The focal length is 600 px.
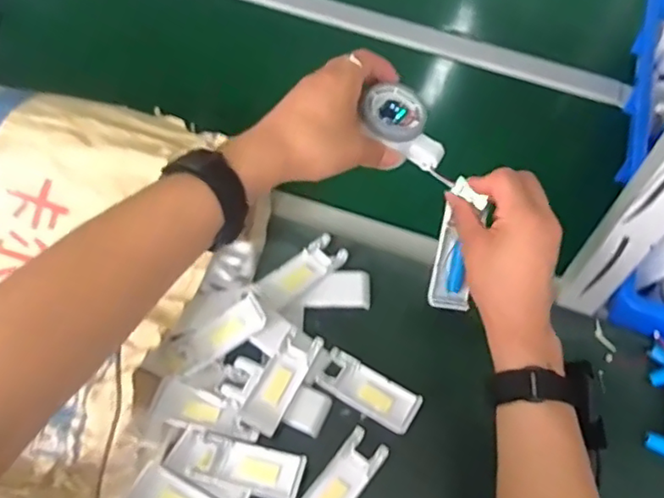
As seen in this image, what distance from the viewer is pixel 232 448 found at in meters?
0.57

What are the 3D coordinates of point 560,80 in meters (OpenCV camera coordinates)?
(0.340, -0.249, 0.872)

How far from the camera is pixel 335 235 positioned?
27.50 inches

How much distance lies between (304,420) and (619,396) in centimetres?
32.9

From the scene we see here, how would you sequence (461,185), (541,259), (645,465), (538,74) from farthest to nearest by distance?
(538,74) > (645,465) > (461,185) > (541,259)

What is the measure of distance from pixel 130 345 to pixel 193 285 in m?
0.09

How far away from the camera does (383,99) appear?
1.705 ft

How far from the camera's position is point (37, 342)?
0.32 m

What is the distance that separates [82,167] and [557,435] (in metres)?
0.49

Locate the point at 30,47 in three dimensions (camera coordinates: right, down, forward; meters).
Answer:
(-0.536, -0.362, 1.159)

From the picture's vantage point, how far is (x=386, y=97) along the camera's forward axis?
52.2 centimetres

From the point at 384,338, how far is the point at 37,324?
407mm

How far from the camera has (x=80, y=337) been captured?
0.34 m

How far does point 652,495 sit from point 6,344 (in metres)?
0.57

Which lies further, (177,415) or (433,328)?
(433,328)

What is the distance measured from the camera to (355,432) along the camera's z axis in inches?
22.89

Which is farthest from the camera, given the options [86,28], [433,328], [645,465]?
[86,28]

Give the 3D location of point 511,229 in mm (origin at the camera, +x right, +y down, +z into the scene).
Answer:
(138, -15, 445)

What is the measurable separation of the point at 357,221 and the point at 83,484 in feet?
1.33

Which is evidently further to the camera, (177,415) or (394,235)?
(394,235)

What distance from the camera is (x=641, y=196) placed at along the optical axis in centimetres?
47.2

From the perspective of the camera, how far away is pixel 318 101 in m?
0.45

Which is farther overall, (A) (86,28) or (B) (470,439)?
(A) (86,28)
